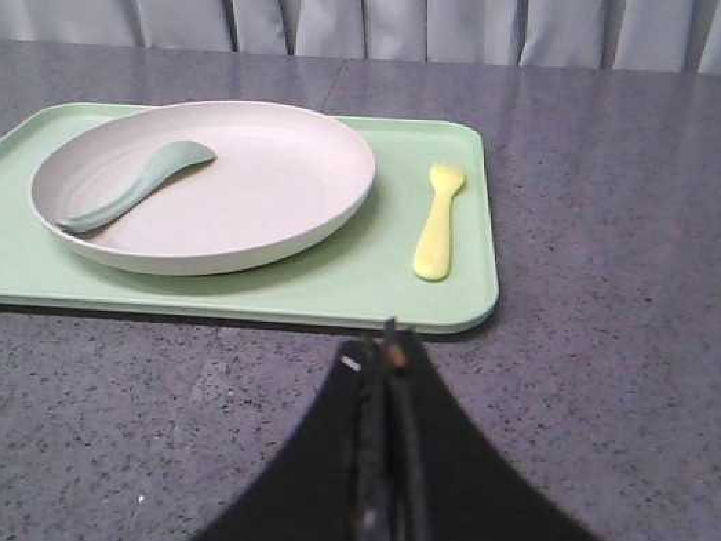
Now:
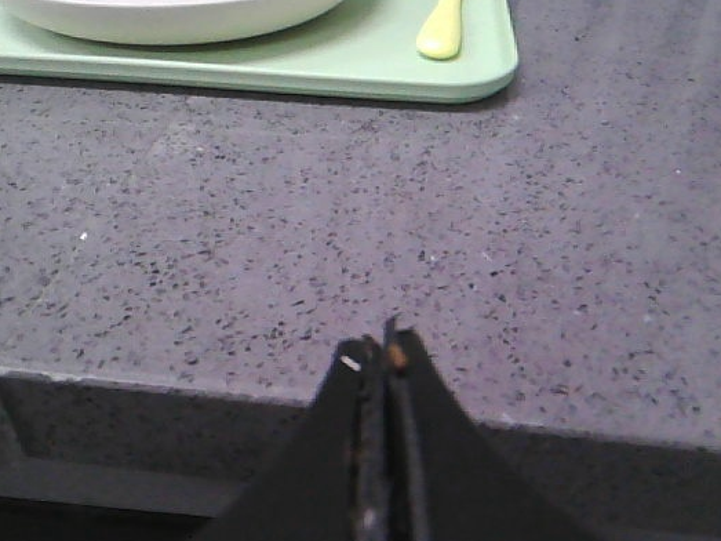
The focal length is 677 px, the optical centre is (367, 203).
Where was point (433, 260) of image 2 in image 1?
hidden
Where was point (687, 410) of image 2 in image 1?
out of view
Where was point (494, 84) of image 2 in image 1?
[477, 320]
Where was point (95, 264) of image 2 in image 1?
[151, 531]
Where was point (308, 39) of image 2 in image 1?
[319, 255]
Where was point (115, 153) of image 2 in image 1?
[160, 400]
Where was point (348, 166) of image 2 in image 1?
hidden
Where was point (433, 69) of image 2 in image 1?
[427, 293]
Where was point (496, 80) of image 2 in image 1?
[479, 316]
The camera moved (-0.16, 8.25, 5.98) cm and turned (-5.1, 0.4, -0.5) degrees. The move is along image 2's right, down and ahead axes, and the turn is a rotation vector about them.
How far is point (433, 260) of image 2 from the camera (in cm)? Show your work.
In image 1: hidden, so can't triangulate
Depth by eye ≈ 21.9 cm
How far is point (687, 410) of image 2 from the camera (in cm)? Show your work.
In image 1: out of view, so can't triangulate
Depth by eye ≈ 17.2 cm
